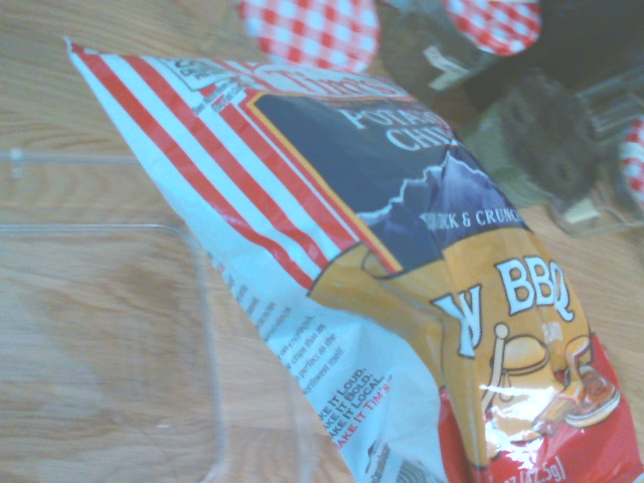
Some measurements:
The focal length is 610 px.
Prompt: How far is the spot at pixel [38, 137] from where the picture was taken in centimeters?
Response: Estimated at 32.7 centimetres.

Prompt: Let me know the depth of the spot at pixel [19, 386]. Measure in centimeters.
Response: About 29.8 centimetres.

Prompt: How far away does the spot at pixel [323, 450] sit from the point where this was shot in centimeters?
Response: 36.3 centimetres.

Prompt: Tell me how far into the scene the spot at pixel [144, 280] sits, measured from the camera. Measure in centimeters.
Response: Estimated at 33.8 centimetres.

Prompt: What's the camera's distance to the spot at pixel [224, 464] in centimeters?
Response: It's roughly 33.7 centimetres from the lens.

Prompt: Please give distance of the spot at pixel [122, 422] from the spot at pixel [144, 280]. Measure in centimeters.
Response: Roughly 7.5 centimetres in a straight line.

